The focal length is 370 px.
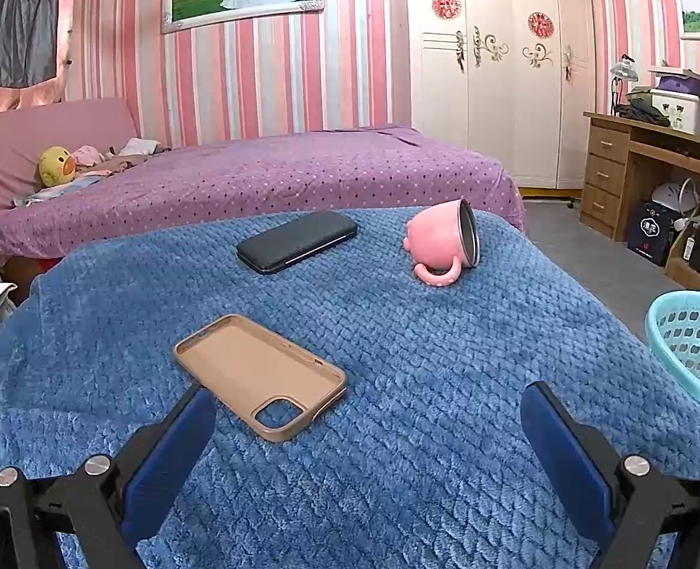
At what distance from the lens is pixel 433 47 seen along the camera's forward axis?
6.792 feet

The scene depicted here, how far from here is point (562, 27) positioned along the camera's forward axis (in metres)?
1.99

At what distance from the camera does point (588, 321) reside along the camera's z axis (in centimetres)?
30.2

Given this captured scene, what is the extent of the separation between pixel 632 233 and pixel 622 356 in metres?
2.02

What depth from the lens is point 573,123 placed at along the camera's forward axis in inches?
91.79

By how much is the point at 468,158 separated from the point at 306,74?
80.82 inches

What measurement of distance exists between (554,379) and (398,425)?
0.12 metres

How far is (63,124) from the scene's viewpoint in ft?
5.37

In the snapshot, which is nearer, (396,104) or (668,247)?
(668,247)

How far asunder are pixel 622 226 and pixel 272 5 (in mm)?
2957

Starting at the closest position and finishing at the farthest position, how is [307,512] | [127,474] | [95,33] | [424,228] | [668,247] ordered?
[127,474], [307,512], [424,228], [668,247], [95,33]

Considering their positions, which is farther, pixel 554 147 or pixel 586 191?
pixel 554 147

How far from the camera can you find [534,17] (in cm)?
196.5

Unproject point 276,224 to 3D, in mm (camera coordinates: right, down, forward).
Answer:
(-107, -87, 535)

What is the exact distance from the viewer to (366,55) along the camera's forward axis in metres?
2.59

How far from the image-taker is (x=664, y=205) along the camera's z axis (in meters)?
1.50

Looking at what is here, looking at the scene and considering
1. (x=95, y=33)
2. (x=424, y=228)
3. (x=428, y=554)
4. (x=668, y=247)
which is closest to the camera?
(x=428, y=554)

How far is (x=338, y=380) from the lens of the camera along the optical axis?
26.1 centimetres

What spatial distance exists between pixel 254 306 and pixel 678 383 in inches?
16.08

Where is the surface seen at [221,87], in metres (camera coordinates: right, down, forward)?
(-1.050, -1.576, 2.594)

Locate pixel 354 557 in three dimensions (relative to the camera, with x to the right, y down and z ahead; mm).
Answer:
(1, 134, 147)

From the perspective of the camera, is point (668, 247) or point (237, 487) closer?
point (237, 487)

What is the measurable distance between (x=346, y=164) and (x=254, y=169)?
0.31 metres
